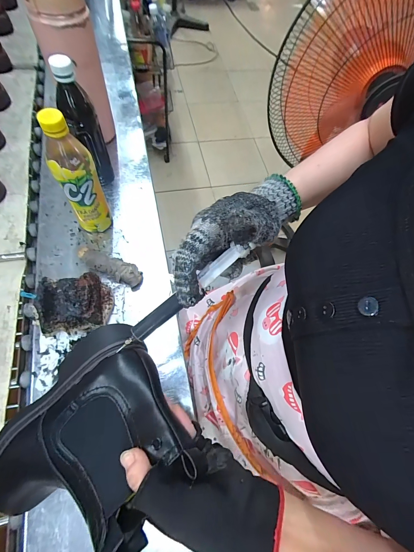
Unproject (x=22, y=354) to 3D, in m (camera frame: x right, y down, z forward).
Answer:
(-0.306, 0.130, 0.425)

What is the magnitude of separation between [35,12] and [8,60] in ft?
1.566

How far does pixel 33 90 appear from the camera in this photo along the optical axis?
2.231ft

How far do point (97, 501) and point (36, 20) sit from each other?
2.089 feet

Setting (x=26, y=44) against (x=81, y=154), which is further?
(x=26, y=44)

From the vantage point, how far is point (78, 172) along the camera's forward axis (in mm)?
371

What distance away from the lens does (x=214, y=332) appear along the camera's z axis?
0.375 metres

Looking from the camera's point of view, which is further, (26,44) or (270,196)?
(26,44)

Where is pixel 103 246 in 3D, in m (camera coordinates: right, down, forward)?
(-0.199, -0.056, 0.488)

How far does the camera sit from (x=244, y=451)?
0.304 m

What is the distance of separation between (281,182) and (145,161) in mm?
433

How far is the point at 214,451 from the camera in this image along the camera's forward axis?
0.762ft

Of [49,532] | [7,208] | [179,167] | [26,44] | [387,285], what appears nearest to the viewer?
[387,285]

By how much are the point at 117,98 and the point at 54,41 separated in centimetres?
26.4

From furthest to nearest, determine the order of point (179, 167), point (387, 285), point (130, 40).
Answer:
1. point (179, 167)
2. point (130, 40)
3. point (387, 285)

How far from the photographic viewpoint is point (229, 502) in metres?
0.192

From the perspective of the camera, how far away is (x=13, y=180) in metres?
0.558

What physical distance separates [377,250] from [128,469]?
236 millimetres

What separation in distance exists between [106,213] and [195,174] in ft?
3.973

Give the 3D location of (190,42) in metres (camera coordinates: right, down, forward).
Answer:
(-0.139, -1.975, 2.165)

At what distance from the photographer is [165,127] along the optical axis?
1.490 m

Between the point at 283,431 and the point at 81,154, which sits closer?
the point at 283,431

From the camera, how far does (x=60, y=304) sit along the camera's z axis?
363 millimetres
